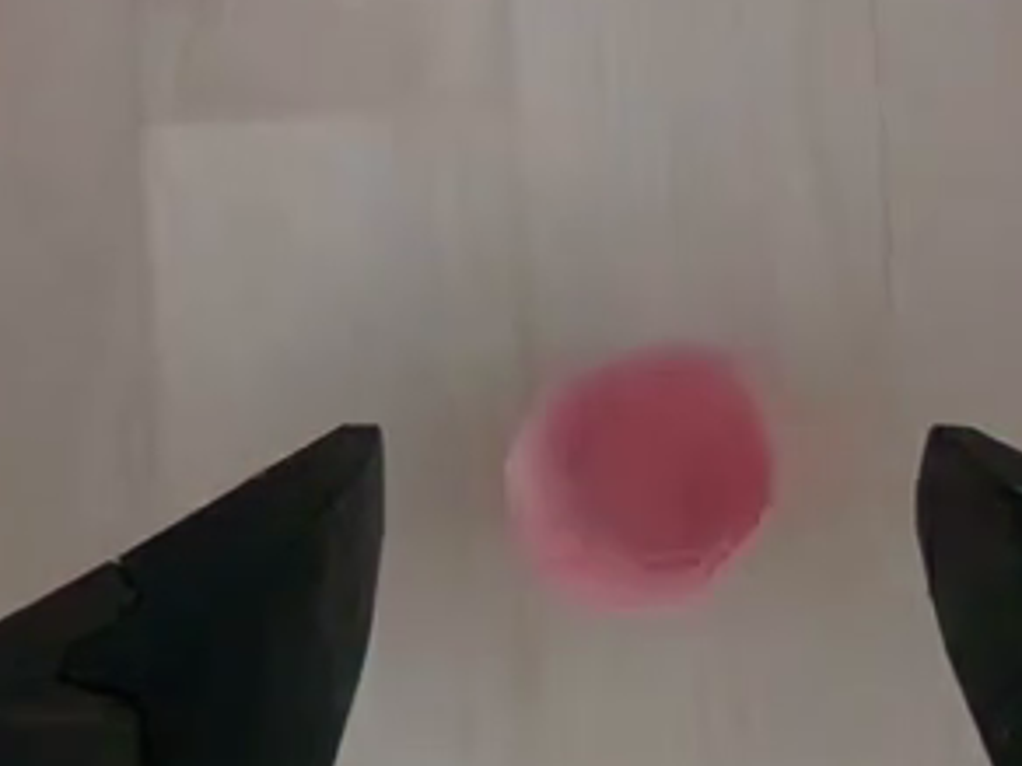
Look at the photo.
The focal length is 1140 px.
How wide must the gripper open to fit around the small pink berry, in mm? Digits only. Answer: 34
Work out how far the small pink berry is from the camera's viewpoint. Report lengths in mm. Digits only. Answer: 143
